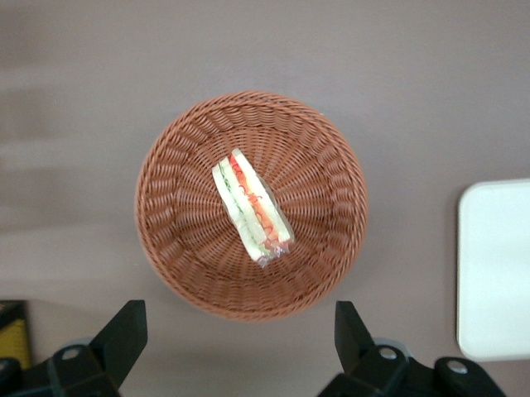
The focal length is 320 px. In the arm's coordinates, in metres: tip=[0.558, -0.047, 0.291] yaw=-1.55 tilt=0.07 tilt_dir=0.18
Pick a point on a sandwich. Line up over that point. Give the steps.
Sandwich: pixel (251, 208)
Where the gripper would land: (256, 235)
Error right in the image: about -0.006 m
Error up in the image: about 0.027 m
Image right, in the arm's axes = (cos(yaw), sin(yaw)) = (cos(-1.55), sin(-1.55)) = (0.021, -1.000)
Image up, in the arm's axes = (-sin(yaw), cos(yaw)) = (1.000, 0.021)
Move = error right * image right + error up * image up = -0.006 * (0.021, -1.000) + 0.027 * (1.000, 0.021) = (0.027, 0.007) m
New position = tip + move = (0.558, -0.047) + (0.027, 0.007) = (0.585, -0.040) m
Distance to move = sqrt(0.027^2 + 0.007^2) = 0.028 m
Already lined up (within 0.02 m)? 0.028 >= 0.02, so no
